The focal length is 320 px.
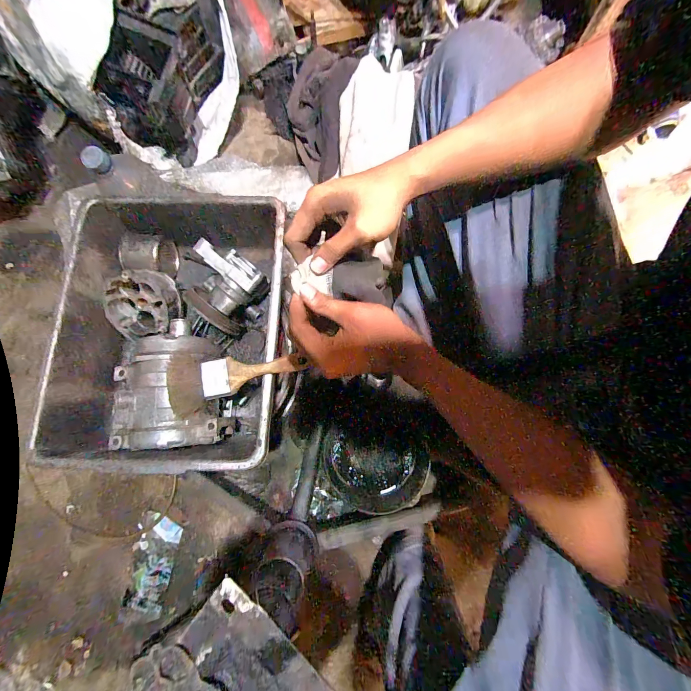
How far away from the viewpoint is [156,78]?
66.3cm

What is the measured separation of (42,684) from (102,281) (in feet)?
2.371

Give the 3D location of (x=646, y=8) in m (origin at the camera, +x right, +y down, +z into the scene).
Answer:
(0.220, -0.246, 0.231)

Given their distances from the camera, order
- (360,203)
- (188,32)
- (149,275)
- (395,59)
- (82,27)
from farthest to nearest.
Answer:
1. (395,59)
2. (188,32)
3. (82,27)
4. (149,275)
5. (360,203)

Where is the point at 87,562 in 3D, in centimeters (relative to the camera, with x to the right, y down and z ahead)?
(-50.6, 42.5, 61.8)

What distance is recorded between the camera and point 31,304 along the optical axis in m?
0.733

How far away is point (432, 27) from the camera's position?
718 millimetres

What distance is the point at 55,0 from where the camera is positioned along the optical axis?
541 millimetres

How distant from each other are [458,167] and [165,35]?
737 mm

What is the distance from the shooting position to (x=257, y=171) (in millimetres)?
743

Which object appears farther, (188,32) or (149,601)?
(188,32)

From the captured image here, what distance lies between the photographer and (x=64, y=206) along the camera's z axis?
70.8 centimetres

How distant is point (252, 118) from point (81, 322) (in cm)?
68.5

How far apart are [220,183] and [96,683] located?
1003 mm

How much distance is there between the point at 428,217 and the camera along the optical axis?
400mm

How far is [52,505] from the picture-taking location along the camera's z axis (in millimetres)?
628

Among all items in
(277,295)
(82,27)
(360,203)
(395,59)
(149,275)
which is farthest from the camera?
(395,59)

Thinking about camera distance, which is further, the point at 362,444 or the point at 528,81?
the point at 362,444

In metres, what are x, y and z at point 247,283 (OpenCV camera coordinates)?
(-0.148, -0.094, 0.478)

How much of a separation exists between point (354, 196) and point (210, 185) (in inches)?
22.90

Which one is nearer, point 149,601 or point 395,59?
point 149,601

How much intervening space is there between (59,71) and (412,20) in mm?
758

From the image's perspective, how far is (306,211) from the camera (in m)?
0.293
